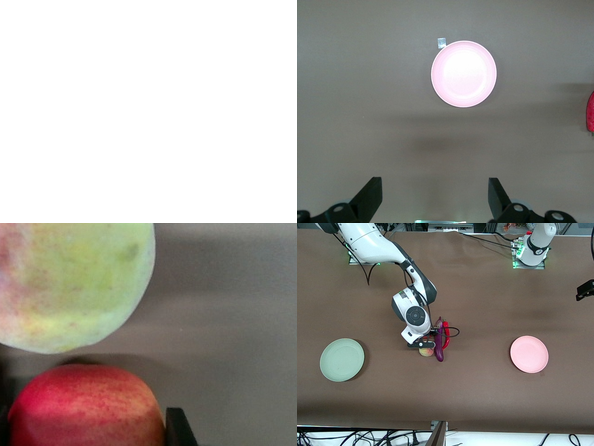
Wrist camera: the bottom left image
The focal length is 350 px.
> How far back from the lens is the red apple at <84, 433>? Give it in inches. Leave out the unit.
5.3
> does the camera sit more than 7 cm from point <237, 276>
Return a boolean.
true
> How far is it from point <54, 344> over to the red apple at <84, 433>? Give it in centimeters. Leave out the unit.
3.9
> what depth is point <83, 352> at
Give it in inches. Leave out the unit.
7.4
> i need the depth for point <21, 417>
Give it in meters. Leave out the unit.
0.143
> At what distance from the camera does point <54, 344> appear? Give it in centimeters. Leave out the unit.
11.7
